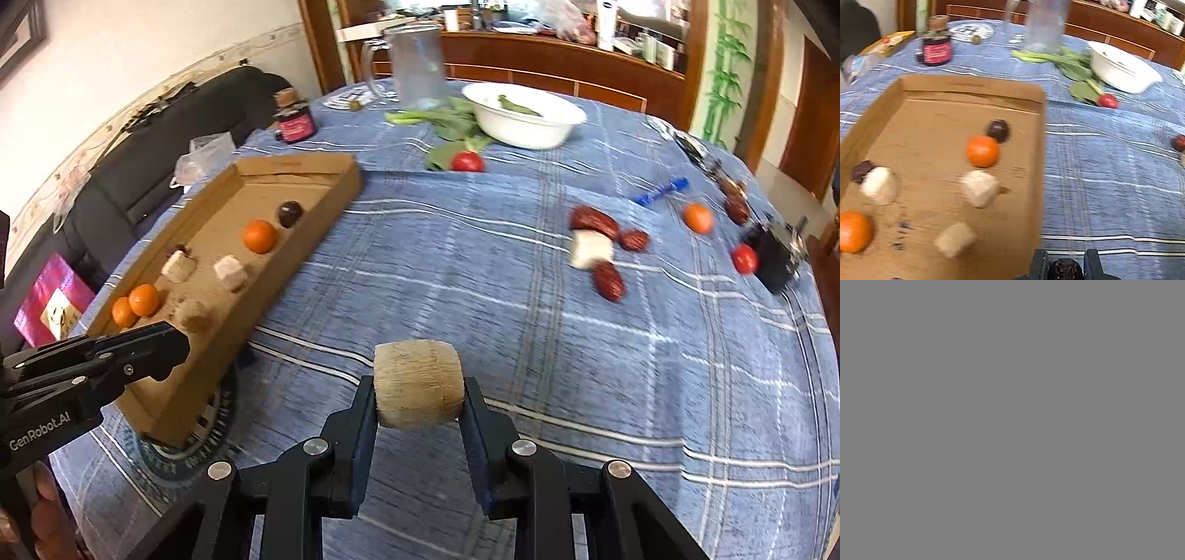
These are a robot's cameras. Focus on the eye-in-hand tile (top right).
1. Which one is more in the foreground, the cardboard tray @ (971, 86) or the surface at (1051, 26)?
cardboard tray @ (971, 86)
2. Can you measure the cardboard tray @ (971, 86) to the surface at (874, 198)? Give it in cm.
18.5
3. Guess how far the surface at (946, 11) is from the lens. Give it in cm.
111.5
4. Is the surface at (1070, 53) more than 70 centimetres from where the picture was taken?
no
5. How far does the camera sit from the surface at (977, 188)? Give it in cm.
19.3
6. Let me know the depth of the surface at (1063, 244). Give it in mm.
187
